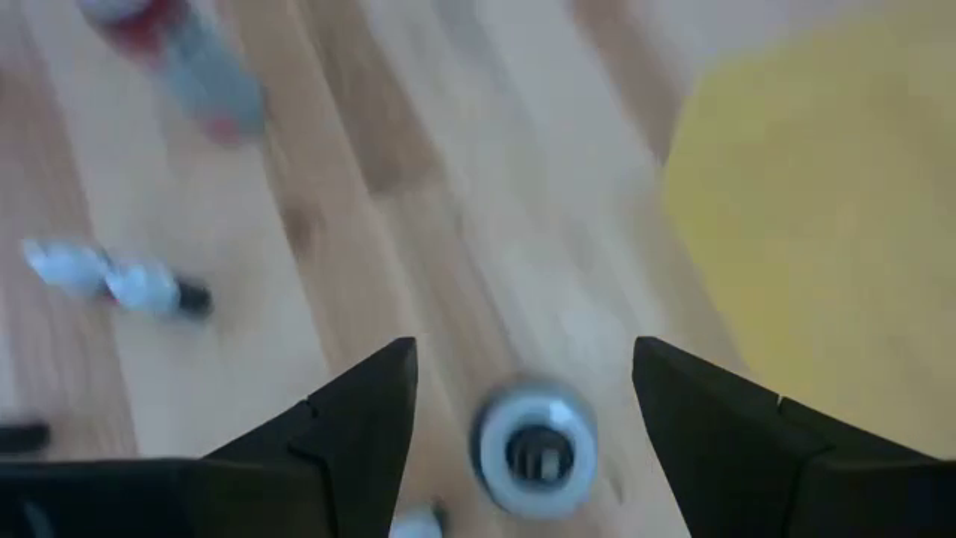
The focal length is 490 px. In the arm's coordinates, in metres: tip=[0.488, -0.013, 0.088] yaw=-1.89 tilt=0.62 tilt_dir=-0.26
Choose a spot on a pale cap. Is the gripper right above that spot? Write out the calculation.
Pale cap: at (537, 443)
Going straight down, the gripper lands at: (514, 375)
Offset right in the picture ≈ 0.002 m
Offset up in the picture ≈ -0.019 m
Picture right, in the arm's axes = (cos(yaw), sin(yaw)) = (cos(-1.89), sin(-1.89)) = (-0.314, -0.949)
Picture up, in the arm's axes = (-sin(yaw), cos(yaw)) = (0.949, -0.314)
Move = offset right * picture right + offset up * picture up = 0.002 * (-0.314, -0.949) + (-0.019) * (0.949, -0.314) = (-0.019, 0.004) m
Goal = tip + move = (0.488, -0.013) + (-0.019, 0.004) = (0.469, -0.009) m
Distance to move = sqrt((-0.019)^2 + 0.004^2) = 0.019 m
Lined up (within 0.02 m)? 0.019 < 0.02, so yes
